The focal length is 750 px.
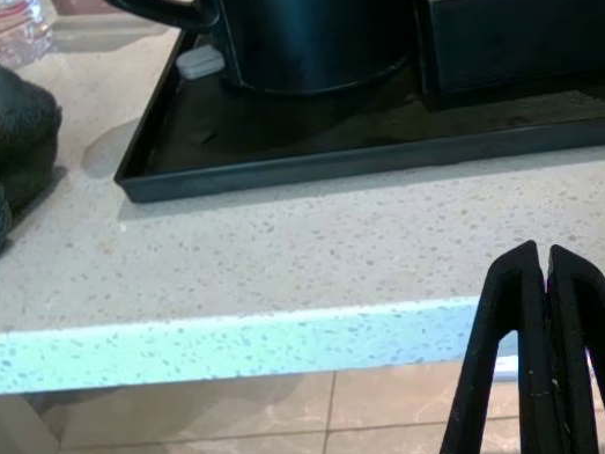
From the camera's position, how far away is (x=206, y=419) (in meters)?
1.507

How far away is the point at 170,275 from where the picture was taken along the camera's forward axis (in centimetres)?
38.6

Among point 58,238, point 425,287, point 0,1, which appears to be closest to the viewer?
point 425,287

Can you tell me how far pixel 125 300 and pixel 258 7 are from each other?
198 millimetres

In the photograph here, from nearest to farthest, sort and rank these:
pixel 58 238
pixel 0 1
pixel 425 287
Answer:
pixel 425 287 < pixel 58 238 < pixel 0 1

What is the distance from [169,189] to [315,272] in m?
0.109

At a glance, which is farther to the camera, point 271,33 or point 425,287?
point 271,33

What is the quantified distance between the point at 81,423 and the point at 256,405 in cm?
34.6

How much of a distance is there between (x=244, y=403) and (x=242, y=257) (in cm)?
117.3

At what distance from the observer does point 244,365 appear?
362 mm

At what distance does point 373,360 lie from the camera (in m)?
0.349

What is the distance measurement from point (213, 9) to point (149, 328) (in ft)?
0.720

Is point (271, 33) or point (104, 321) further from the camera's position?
point (271, 33)

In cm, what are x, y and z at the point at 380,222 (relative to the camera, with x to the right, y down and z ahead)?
(4.0, -0.3, 38.7)

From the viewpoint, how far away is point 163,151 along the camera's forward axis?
0.476 meters

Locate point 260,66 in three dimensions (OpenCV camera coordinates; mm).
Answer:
(-22, -98, 501)

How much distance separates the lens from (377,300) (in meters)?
0.338

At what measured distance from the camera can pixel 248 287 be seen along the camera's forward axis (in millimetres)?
366

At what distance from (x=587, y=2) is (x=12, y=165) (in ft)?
1.091

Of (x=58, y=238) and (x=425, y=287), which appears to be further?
(x=58, y=238)

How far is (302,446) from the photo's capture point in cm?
139.5

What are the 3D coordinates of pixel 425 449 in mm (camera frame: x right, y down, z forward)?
(211, 387, 1299)

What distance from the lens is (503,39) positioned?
459 millimetres
